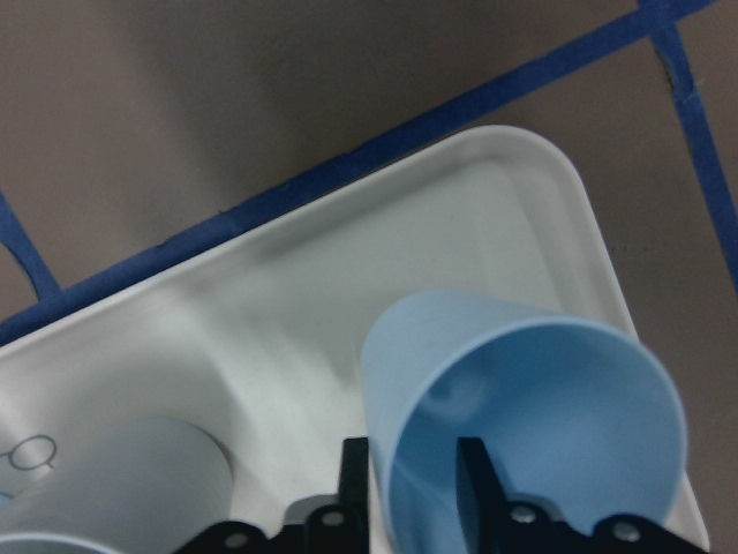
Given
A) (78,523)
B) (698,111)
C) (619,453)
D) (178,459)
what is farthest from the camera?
(698,111)

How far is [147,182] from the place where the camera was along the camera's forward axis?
0.622 ft

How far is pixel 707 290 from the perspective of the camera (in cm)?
21.2

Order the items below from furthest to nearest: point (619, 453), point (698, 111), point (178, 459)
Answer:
point (698, 111), point (178, 459), point (619, 453)

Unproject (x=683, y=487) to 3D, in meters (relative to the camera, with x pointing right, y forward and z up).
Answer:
(0.132, 0.225, -0.088)

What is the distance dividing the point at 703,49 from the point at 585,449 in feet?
0.494

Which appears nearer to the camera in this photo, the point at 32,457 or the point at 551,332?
the point at 551,332

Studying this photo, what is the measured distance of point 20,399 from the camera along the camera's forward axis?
19.9 centimetres

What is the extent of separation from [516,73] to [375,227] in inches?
2.93

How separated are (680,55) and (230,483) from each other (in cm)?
22.9

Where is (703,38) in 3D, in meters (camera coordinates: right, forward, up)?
(0.121, 0.193, 0.087)

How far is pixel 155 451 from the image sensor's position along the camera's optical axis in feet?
0.574

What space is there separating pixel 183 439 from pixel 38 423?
59 mm

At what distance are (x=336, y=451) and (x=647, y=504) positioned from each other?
11.3 centimetres

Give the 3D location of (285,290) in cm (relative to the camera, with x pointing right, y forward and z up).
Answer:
(-3.2, 19.8, -0.4)

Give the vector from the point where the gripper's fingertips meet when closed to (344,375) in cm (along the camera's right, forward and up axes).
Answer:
(-2.3, 4.5, 2.0)

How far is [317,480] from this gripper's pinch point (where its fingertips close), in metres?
0.068

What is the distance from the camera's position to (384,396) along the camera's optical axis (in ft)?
0.480

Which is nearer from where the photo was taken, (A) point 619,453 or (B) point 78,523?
(B) point 78,523

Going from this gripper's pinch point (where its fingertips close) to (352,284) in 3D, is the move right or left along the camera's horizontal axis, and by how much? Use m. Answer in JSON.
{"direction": "left", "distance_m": 0.020}

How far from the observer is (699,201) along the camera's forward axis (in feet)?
0.672

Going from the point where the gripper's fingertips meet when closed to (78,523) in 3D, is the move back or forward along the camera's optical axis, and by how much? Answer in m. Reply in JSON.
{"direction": "back", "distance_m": 0.034}

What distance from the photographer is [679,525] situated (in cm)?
22.8

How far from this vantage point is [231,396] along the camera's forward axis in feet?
0.671

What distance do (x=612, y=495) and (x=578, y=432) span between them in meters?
0.019

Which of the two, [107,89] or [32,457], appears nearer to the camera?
[107,89]

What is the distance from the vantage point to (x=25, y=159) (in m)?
0.185
